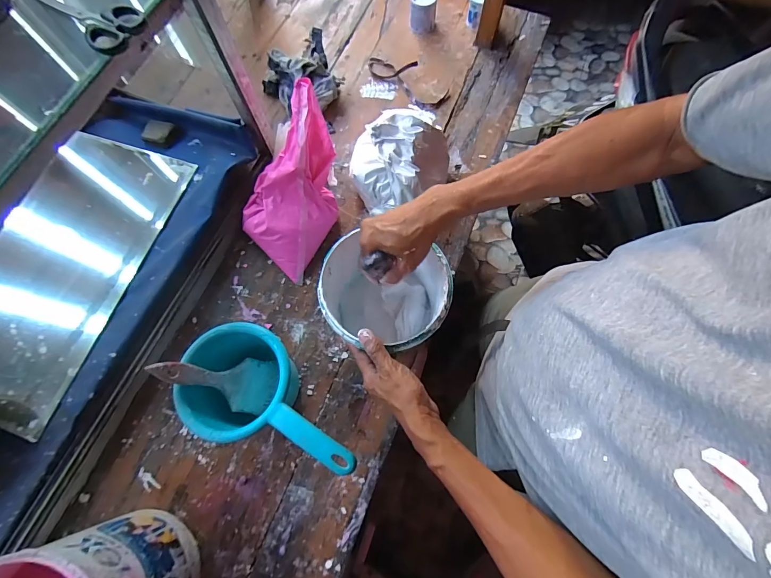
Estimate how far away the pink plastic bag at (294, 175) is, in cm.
62.2
